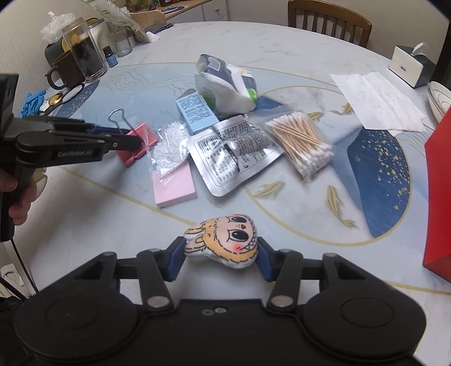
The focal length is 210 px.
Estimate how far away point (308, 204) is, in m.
0.194
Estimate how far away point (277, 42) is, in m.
0.380
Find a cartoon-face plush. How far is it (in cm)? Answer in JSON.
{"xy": [226, 239], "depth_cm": 12.9}
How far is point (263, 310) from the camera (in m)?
0.053
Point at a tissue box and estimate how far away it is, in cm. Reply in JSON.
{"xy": [198, 116], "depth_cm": 22.5}
